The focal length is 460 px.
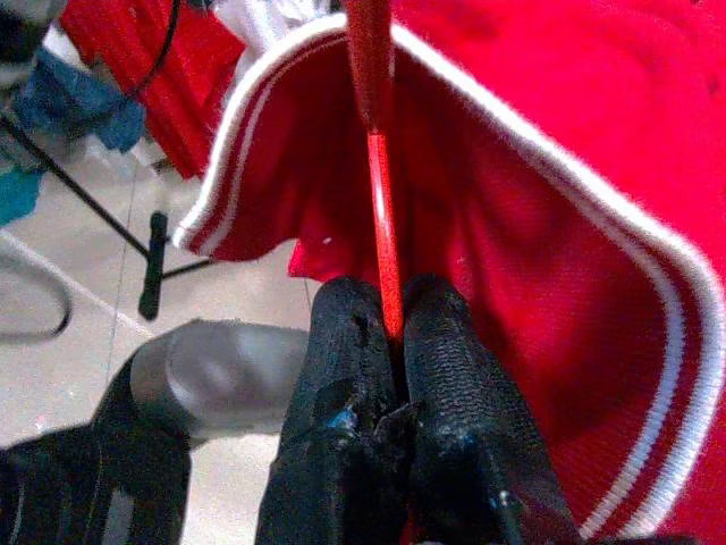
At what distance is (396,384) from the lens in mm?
73

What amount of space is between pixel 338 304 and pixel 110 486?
23.8 centimetres

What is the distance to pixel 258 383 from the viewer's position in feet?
1.282

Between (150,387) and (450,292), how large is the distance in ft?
1.044

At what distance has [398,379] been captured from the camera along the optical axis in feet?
0.242

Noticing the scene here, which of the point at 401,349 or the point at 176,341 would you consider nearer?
the point at 401,349

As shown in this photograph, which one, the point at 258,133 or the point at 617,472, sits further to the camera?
the point at 258,133

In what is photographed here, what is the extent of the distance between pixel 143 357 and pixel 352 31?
0.338 meters

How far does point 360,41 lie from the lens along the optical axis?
75 millimetres

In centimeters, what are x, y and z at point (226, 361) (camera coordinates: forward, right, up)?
(37.5, -11.6, -7.9)

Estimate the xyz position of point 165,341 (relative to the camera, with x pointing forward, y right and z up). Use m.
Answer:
(0.353, -0.158, -0.058)

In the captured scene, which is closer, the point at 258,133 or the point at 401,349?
the point at 401,349

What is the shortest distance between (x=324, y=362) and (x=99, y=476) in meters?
0.239

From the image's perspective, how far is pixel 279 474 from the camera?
5.9 centimetres

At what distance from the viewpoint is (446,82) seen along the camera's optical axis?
0.281ft

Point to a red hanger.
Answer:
[383,227]

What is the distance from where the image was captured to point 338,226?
0.152 m

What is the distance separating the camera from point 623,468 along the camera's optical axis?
7.6 cm
